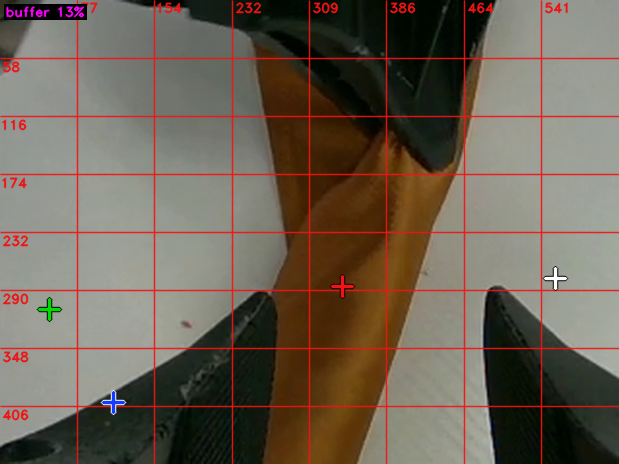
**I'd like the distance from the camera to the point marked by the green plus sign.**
From the lens, the point marked by the green plus sign is about 26.3 cm away.

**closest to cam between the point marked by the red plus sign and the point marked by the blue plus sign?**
Of the point marked by the red plus sign and the point marked by the blue plus sign, the shallower in depth is the point marked by the blue plus sign.

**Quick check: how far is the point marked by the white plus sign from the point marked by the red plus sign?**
The 3D distance between the point marked by the white plus sign and the point marked by the red plus sign comes to 7.7 cm.

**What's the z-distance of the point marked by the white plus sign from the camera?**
The point marked by the white plus sign is at a depth of 25.7 cm.

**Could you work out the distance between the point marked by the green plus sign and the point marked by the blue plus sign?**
Measured in 3D, the distance from the point marked by the green plus sign to the point marked by the blue plus sign is 17.9 cm.

